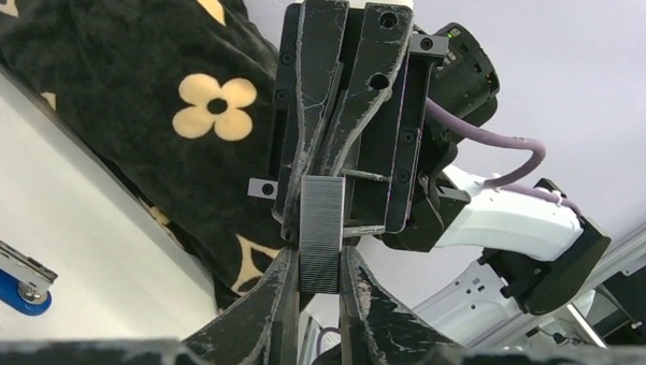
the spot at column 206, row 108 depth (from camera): 61.0 centimeters
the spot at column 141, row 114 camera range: 61.2 centimeters
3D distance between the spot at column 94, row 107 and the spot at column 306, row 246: 58.1 centimeters
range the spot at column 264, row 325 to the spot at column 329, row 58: 14.2 centimeters
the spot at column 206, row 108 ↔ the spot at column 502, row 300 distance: 42.8 centimeters
